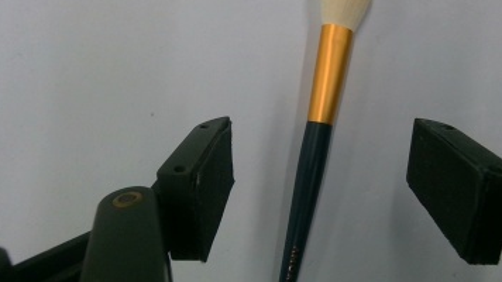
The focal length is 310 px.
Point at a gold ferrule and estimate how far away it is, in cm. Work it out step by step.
Pixel: (334, 35)
Endpoints: (322, 121), (338, 26)
Size in pixels = sqrt((338 - 322)**2 + (121 - 26)**2) = 96 px
Actual size ~ 4.5 cm
Distance = focal length * actual size / size in pixels = 310 * 4.5 / 96 = 14.5 cm
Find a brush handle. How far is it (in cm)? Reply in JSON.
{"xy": [317, 130], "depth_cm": 14.4}
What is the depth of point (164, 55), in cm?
16.0
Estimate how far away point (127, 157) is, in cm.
16.2
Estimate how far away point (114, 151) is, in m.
0.163
